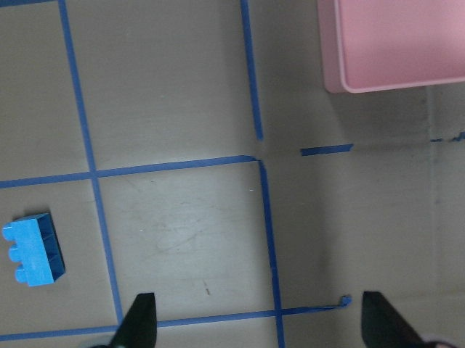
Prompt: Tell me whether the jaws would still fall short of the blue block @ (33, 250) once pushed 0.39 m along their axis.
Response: no

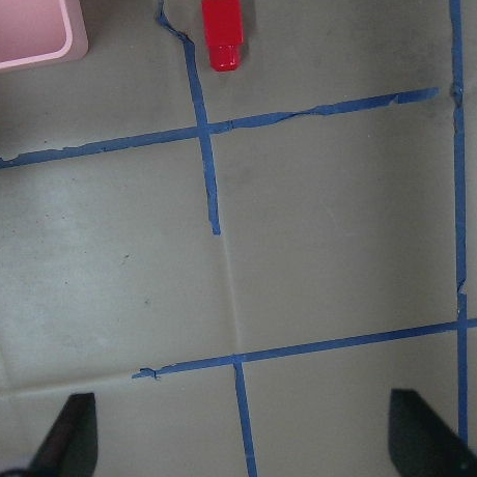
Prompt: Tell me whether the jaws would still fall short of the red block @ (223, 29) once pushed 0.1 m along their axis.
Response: yes

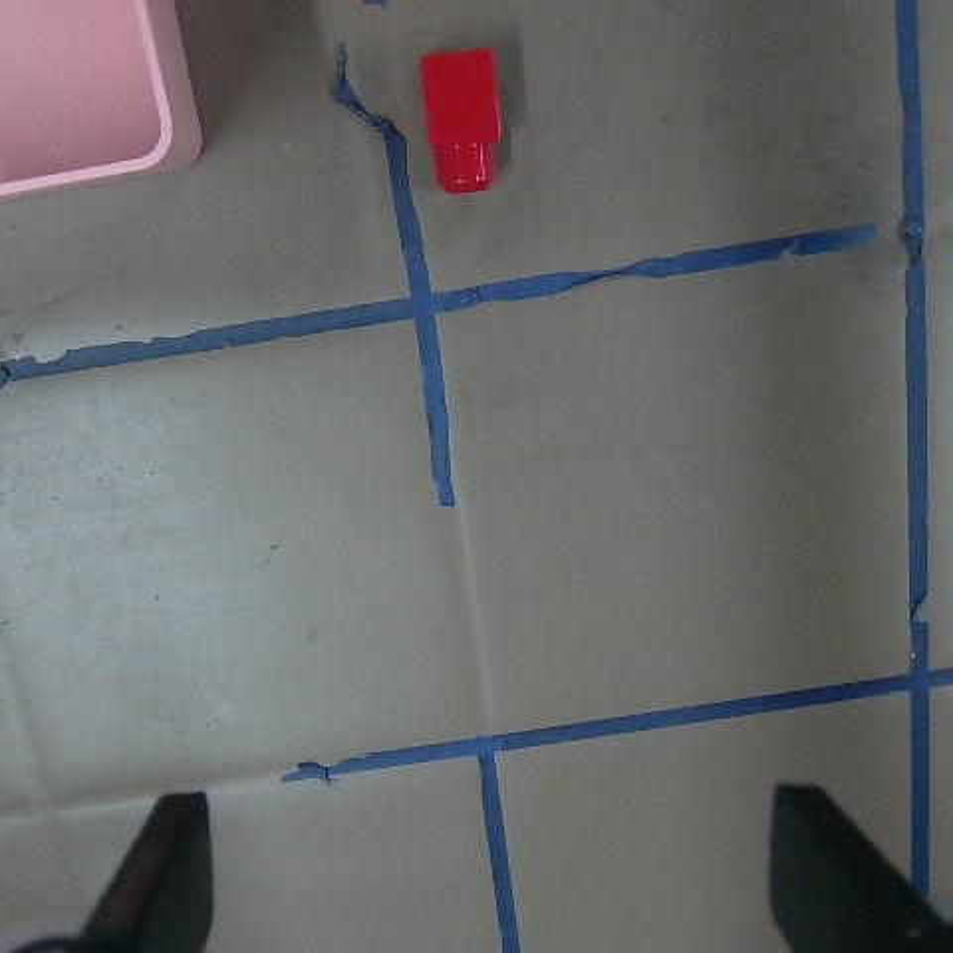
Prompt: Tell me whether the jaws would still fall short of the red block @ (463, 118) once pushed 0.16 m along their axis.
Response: yes

